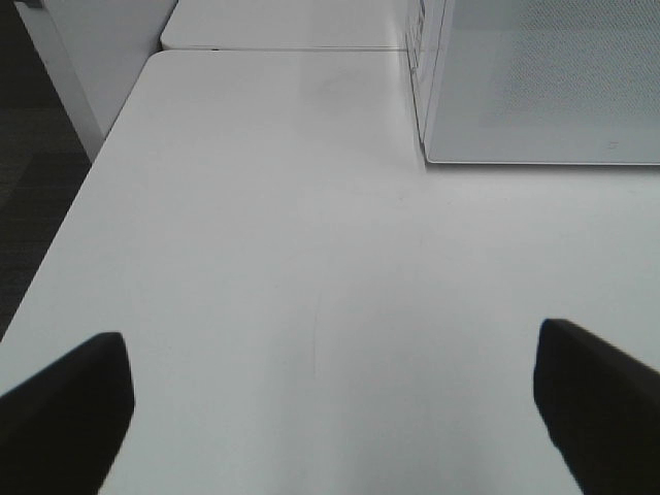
For the fingers to point right at the microwave near [536, 83], the wrist-cam view says move up.
